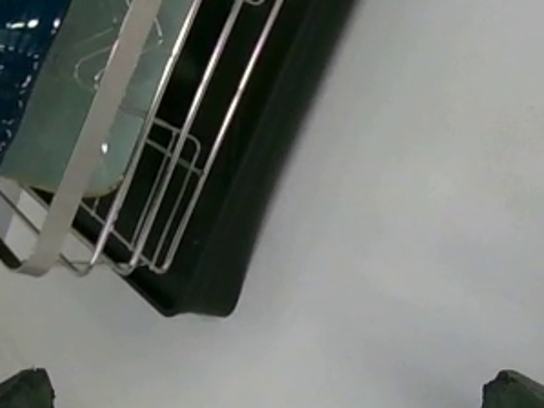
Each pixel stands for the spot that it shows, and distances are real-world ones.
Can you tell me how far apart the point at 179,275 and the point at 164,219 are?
0.04 meters

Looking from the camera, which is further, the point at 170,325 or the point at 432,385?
the point at 170,325

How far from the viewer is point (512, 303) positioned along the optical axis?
31.6 cm

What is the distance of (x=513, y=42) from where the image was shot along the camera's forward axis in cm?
35.3

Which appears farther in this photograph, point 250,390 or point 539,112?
point 250,390

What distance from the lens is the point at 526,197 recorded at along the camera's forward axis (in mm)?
326

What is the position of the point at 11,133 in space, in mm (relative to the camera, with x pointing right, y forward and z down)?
(-134, 376, -35)

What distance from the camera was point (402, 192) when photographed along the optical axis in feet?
1.24

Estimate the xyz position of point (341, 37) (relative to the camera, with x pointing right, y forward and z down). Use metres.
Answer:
(0.041, 0.438, -0.098)

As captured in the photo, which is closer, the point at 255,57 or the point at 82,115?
the point at 255,57

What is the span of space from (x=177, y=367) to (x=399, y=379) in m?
0.18

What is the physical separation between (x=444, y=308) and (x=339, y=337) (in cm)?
6.6

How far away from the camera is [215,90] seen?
413 millimetres

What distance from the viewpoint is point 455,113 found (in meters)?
0.37

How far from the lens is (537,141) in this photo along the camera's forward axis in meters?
0.33

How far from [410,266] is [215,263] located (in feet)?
0.39

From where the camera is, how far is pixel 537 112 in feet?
1.10
